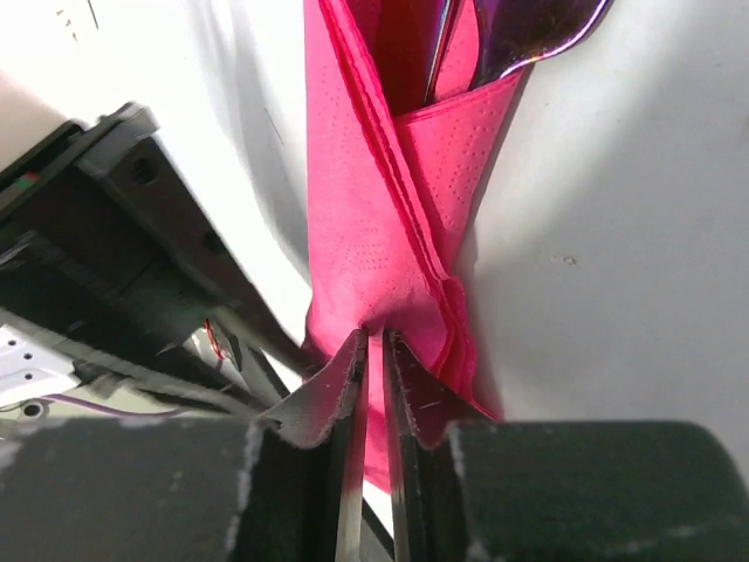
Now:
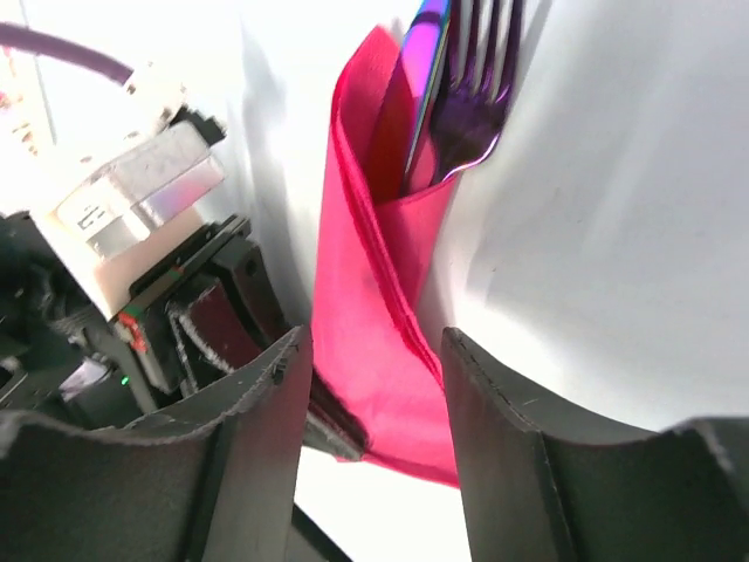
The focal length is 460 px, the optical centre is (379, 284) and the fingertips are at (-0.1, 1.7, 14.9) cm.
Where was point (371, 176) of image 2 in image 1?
[378, 73]
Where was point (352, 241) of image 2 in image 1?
[358, 167]
